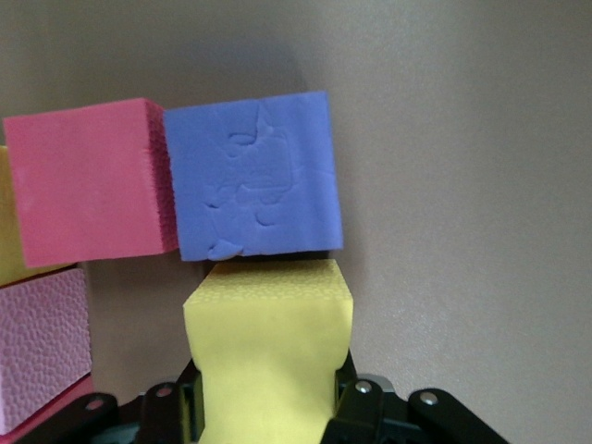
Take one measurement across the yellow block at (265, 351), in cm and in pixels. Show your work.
True size ≈ 5.5 cm
Opposite edges: (191, 351), (346, 351)
Apparent size = 346 − 191 = 155 px
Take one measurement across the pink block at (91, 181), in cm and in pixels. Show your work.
True size ≈ 5.9 cm
Opposite edges: (82, 109), (102, 258)
Apparent size = √((102 − 82)² + (258 − 109)²) = 150 px
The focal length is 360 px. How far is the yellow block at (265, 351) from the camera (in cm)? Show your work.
Depth = focal length × true size ÷ apparent size = 360 × 5.5 ÷ 155 = 12.8 cm
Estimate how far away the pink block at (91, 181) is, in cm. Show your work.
Depth = focal length × true size ÷ apparent size = 360 × 5.9 ÷ 150 = 14.2 cm
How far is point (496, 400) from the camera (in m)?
0.19
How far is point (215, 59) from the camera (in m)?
0.19
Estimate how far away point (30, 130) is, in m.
0.14
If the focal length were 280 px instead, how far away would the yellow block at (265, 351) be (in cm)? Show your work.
Depth = focal length × true size ÷ apparent size = 280 × 5.5 ÷ 155 = 9.9 cm
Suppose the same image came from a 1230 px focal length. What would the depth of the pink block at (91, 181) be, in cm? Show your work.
Depth = focal length × true size ÷ apparent size = 1230 × 5.9 ÷ 150 = 48.4 cm
